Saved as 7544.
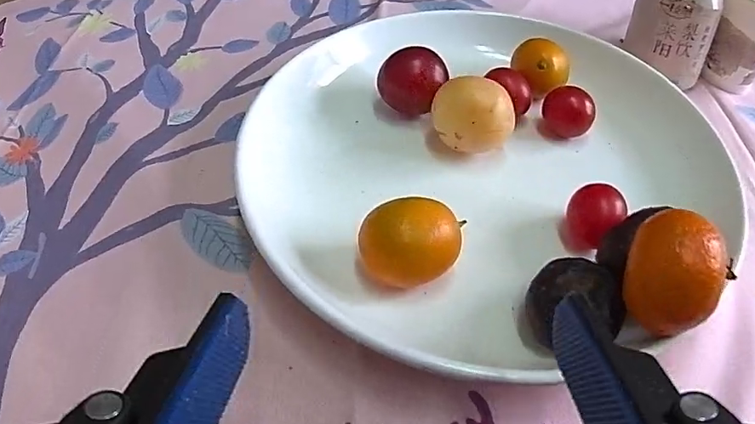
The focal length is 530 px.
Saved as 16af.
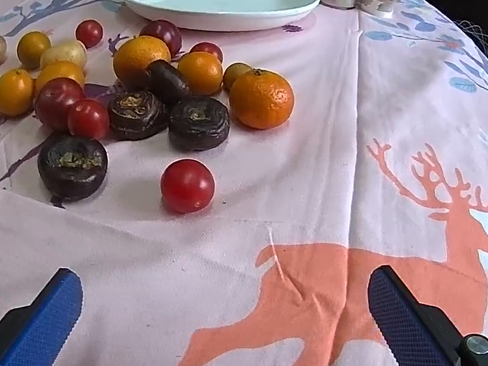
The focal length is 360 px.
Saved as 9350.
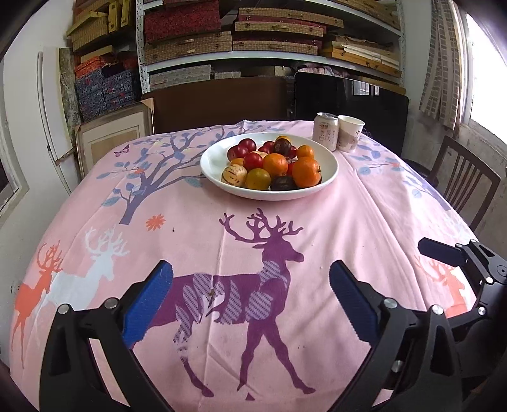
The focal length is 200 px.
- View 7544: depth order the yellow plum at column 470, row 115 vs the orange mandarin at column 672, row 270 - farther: the yellow plum
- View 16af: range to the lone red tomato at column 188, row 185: 18.5 centimeters
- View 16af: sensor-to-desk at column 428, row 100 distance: 28.8 centimeters
